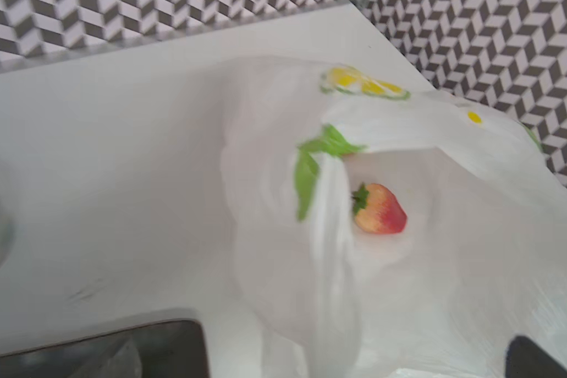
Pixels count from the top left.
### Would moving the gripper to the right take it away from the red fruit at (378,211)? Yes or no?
No

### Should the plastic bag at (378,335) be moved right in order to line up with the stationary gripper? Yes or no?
No

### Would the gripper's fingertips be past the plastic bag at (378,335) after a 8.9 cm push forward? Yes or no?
No

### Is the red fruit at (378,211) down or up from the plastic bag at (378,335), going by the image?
up

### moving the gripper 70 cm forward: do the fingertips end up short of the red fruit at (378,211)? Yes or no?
No

